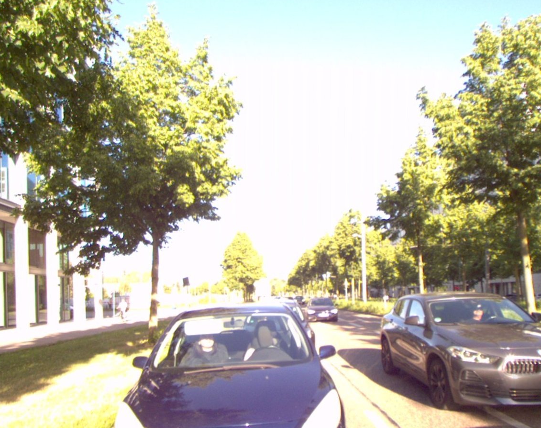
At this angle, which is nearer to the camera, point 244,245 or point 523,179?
point 523,179

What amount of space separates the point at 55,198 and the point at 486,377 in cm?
1198

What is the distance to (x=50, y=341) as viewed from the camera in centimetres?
1784

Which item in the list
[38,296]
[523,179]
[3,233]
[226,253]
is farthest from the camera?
[226,253]

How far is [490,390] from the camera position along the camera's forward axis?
4.71m

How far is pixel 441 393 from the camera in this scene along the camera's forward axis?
5.27 m

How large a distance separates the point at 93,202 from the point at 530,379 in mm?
12832

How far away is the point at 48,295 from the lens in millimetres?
31812

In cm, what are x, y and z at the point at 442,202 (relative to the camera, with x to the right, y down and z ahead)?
(897, -49, 2343)

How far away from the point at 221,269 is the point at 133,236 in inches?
1552

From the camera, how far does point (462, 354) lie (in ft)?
16.8

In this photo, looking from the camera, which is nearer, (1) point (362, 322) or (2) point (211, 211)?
(2) point (211, 211)

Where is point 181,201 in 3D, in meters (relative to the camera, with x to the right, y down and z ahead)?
(-2.59, -0.30, 12.82)

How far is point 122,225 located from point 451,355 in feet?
32.7

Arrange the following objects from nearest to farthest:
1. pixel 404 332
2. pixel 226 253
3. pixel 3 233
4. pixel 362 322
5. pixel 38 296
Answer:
pixel 404 332 < pixel 362 322 < pixel 3 233 < pixel 38 296 < pixel 226 253

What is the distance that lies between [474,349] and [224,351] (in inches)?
125

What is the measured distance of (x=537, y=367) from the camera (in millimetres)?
4715

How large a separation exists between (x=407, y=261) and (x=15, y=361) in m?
58.3

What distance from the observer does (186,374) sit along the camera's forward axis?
170 inches

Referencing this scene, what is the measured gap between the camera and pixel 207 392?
326cm

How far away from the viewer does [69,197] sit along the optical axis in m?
13.7

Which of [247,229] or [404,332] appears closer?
[404,332]

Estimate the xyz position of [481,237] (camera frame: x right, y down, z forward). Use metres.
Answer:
(19.89, 2.38, 41.57)
